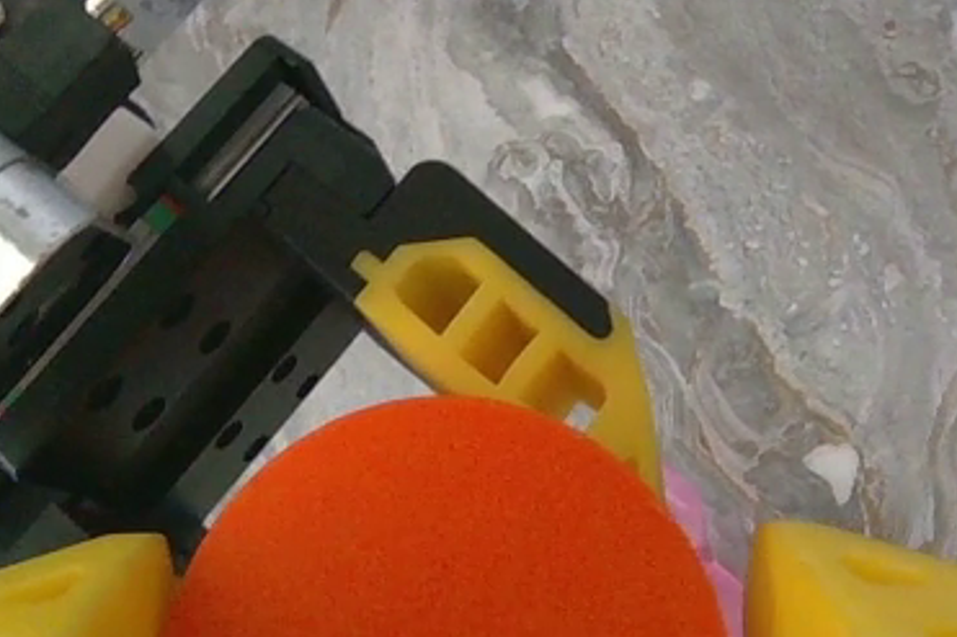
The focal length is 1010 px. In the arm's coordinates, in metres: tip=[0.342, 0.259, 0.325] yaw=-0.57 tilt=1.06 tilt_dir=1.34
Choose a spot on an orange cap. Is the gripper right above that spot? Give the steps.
Orange cap: at (444, 612)
Spot straight below the gripper: (463, 575)
Error right in the picture ≈ 0.002 m
Error up in the picture ≈ -0.005 m
Picture right, in the arm's axes = (cos(yaw), sin(yaw)) = (cos(-0.57), sin(-0.57)) = (0.842, -0.540)
Picture up, in the arm's axes = (-sin(yaw), cos(yaw)) = (0.540, 0.842)
Move = error right · picture right + error up · picture up = 0.002 · (0.842, -0.540) + (-0.005) · (0.540, 0.842) = (-0.001, -0.005) m
Goal = tip + move = (0.342, 0.259) + (-0.001, -0.005) = (0.341, 0.254) m
Distance to move = √((-0.001)² + (-0.005)²) = 0.005 m
Lined up (within 0.02 m)? 0.005 < 0.02, so yes
